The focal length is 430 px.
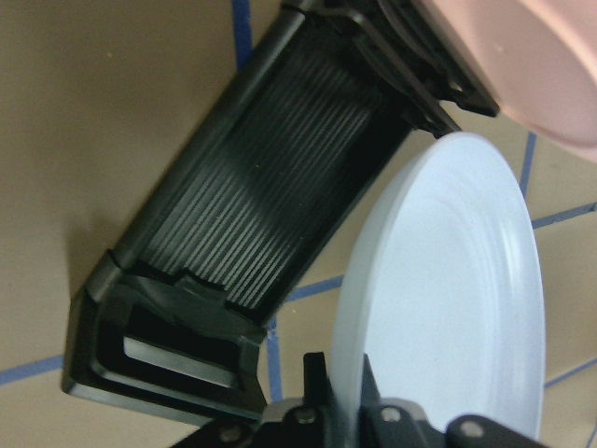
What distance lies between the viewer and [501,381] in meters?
0.237

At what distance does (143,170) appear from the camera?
23.8cm

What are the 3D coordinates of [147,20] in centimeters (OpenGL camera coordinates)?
(-7.5, 10.1, -21.1)

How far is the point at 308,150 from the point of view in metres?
0.268

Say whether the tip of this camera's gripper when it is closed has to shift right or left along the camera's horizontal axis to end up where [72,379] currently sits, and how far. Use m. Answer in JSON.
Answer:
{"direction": "left", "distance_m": 0.117}

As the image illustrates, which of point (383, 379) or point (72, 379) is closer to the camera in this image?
point (383, 379)

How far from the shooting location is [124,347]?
0.724ft

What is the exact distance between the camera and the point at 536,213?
15.62 inches

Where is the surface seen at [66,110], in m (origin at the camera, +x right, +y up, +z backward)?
(-0.115, 0.057, -0.212)

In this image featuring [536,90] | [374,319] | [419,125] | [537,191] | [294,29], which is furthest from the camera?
[537,191]

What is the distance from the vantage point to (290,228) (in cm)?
28.6

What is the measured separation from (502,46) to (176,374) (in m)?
0.222

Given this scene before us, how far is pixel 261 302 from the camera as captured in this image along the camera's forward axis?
298 millimetres

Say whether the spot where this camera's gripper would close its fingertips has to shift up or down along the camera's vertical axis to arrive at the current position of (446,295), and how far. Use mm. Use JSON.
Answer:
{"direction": "up", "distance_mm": 24}

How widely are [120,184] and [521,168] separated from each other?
31.4cm

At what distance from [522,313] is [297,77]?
0.183 metres

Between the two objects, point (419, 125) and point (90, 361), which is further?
point (419, 125)

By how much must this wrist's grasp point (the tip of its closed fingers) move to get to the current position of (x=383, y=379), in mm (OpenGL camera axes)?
(21, -5, -16)

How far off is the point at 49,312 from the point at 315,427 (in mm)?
201

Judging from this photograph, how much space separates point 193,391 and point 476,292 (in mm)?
159

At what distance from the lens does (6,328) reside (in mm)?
239

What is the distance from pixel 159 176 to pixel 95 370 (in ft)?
0.345

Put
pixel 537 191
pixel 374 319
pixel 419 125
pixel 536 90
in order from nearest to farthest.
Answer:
pixel 374 319, pixel 536 90, pixel 419 125, pixel 537 191

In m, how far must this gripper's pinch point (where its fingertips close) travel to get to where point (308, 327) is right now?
0.174

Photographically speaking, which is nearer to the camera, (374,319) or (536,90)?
(374,319)

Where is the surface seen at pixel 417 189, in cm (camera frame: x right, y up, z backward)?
(4.8, 1.5, -17.7)

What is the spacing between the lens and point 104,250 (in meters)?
0.246
